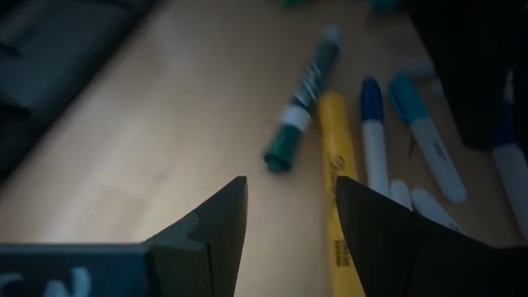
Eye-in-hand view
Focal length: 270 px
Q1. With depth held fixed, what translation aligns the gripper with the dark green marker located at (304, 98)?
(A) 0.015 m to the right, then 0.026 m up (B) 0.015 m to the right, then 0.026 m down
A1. A

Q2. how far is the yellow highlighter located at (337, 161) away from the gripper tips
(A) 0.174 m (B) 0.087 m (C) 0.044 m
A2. C

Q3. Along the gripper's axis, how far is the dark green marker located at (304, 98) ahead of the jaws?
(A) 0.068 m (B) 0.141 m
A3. A

